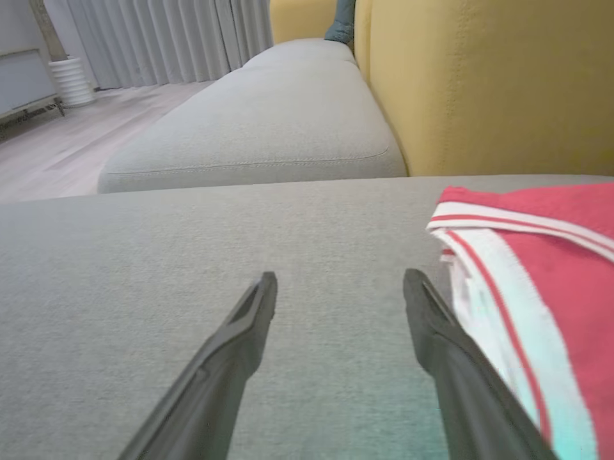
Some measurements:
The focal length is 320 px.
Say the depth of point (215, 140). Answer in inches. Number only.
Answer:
23.0
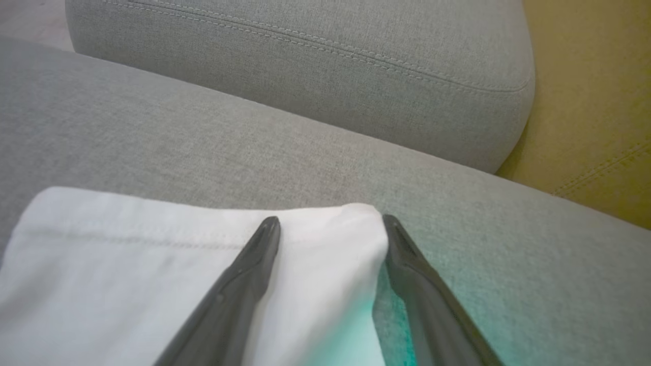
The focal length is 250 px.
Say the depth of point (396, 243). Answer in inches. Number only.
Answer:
3.5
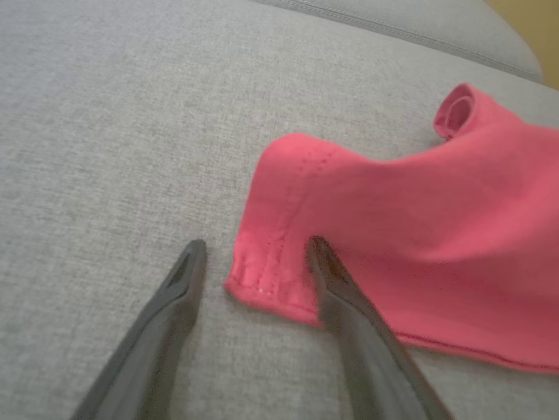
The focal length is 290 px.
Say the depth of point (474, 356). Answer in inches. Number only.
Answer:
3.8
